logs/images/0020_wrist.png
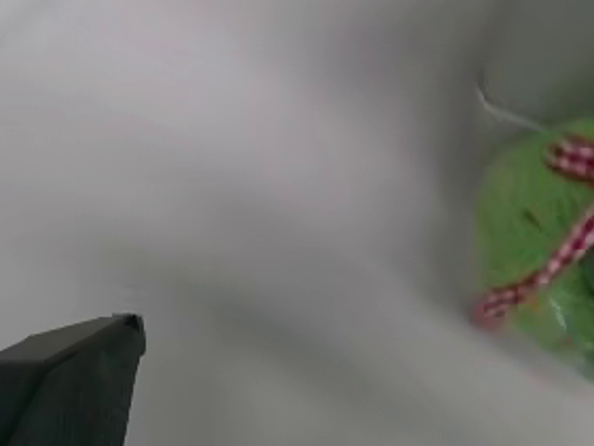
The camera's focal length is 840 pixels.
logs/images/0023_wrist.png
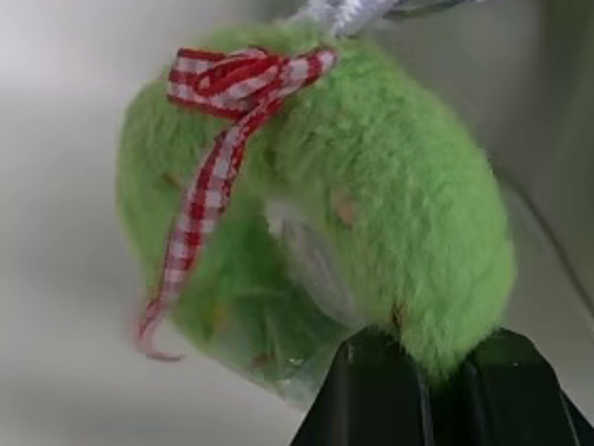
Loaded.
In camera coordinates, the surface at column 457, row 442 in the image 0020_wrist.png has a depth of twenty centimetres.
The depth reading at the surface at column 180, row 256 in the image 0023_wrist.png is eleven centimetres.
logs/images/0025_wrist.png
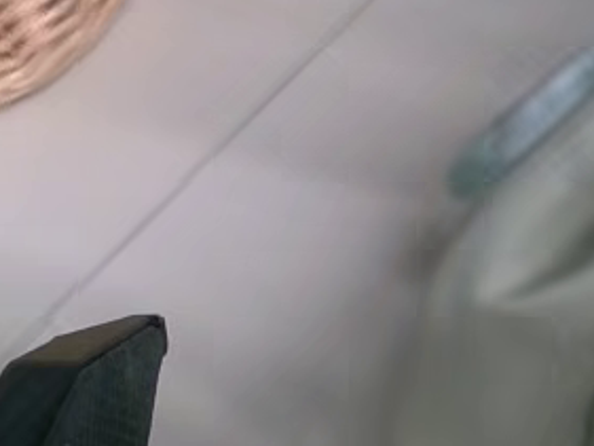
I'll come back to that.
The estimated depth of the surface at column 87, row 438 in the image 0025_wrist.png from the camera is eight centimetres.
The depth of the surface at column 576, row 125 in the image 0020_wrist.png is eighteen centimetres.
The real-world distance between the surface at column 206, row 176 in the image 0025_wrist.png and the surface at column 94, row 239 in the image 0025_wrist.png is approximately five centimetres.
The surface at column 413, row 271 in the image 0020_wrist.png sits twenty-three centimetres from the camera.
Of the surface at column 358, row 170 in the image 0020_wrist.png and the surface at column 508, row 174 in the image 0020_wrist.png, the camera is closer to the surface at column 508, row 174 in the image 0020_wrist.png.
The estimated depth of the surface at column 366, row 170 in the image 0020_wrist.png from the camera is twenty-five centimetres.
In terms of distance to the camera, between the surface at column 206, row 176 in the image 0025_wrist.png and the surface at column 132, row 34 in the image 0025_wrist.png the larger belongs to the surface at column 132, row 34 in the image 0025_wrist.png.
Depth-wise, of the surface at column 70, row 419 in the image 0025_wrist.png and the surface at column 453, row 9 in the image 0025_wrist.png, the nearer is the surface at column 70, row 419 in the image 0025_wrist.png.
